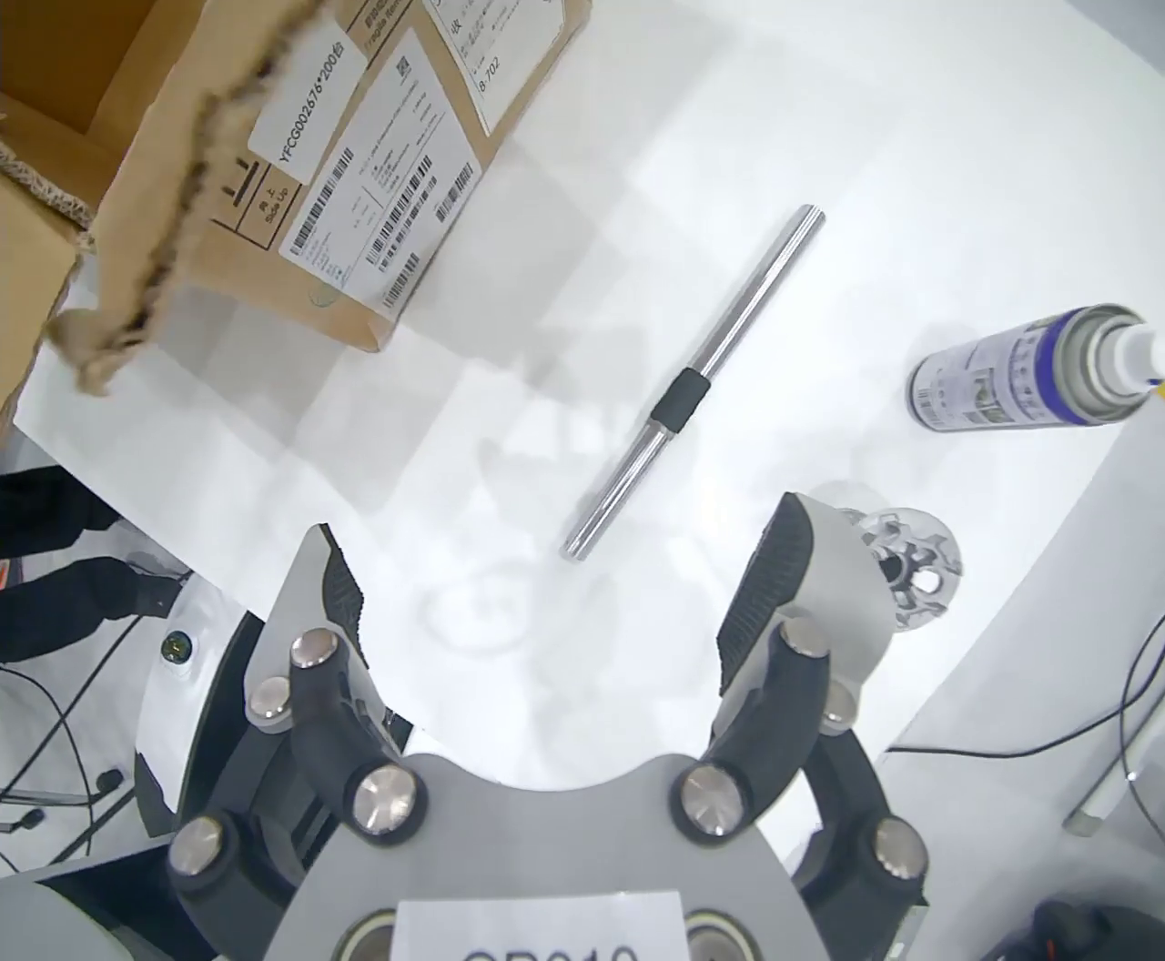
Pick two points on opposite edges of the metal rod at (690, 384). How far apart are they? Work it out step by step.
True size ≈ 23.9 cm
Endpoints: (570, 558), (815, 205)
Size in the image = √((815 − 570)² + (558 − 205)²) = 430 px
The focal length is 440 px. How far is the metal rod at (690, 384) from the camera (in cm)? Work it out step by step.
Depth = focal length × true size / size in the image = 440 × 23.9 / 430 = 24.5 cm
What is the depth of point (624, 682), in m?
0.28
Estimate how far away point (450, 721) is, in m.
0.30
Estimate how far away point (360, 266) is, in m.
0.22
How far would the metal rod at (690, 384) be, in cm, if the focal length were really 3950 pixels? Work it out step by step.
Depth = focal length × true size / size in the image = 3950 × 23.9 / 430 = 219.5 cm
